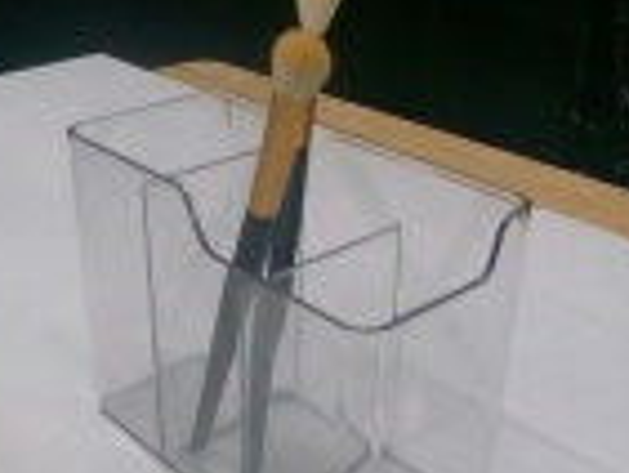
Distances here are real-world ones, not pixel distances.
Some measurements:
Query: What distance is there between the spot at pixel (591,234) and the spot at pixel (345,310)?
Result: 23.2 cm.
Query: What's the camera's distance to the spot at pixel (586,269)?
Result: 43.7 cm.
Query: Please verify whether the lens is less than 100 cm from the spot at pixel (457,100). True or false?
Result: False.
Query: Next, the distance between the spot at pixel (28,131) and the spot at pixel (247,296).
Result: 39.3 cm.
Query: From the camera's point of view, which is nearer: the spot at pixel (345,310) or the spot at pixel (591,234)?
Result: The spot at pixel (345,310).
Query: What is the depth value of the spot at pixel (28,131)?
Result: 59.0 cm.
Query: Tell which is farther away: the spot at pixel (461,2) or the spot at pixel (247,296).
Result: The spot at pixel (461,2).
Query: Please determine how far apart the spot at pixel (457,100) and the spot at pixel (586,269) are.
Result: 147.7 cm.
